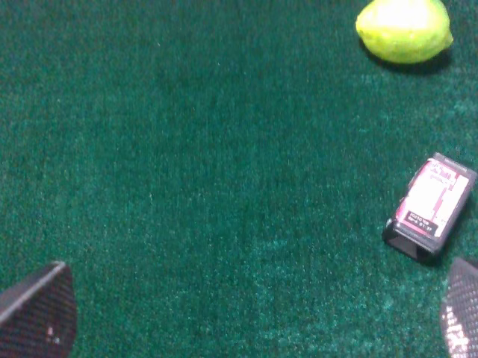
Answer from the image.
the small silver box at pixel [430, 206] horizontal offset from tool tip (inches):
right: 5.8
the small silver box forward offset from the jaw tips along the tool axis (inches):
8.7
